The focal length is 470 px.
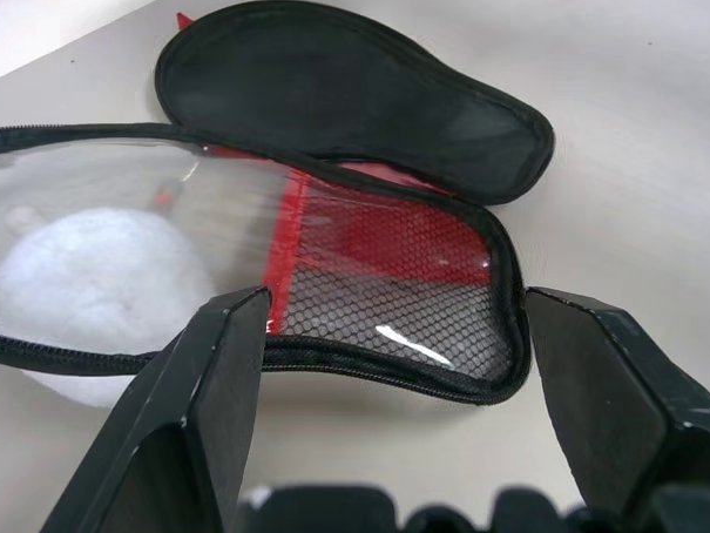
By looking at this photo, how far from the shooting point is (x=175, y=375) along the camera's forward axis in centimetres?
6.5

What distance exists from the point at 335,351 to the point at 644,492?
0.293 feet

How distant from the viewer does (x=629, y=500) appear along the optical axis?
6.5 centimetres

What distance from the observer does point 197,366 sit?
0.215 feet

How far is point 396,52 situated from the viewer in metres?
0.325

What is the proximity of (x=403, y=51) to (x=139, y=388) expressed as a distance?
319 millimetres

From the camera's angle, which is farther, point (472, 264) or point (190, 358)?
point (472, 264)

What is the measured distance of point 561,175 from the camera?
271 millimetres

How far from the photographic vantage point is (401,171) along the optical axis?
0.819 ft

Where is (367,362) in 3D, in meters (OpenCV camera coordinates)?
(0.004, 0.030, 0.145)

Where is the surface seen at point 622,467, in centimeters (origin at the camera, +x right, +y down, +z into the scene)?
(3.9, 2.9, 6.7)

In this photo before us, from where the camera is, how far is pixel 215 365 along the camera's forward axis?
0.218ft

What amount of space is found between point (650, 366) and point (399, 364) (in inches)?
3.65

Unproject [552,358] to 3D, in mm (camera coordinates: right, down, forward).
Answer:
(39, 18, 91)

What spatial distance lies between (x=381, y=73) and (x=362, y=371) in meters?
0.237

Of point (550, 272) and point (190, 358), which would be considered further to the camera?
point (550, 272)

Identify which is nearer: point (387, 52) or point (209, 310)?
point (209, 310)

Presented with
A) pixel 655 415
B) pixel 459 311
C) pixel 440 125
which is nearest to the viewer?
pixel 655 415

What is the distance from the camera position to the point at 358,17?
0.341 meters

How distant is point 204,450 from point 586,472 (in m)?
0.061

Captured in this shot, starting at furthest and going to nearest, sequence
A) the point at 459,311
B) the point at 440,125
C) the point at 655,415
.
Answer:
the point at 440,125
the point at 459,311
the point at 655,415

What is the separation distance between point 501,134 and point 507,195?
0.055 metres

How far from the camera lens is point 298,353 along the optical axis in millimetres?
132
